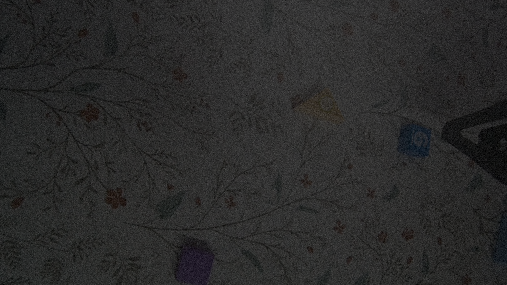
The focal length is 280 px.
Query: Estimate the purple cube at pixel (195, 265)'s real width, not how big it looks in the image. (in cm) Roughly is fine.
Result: 3 cm, roughly.
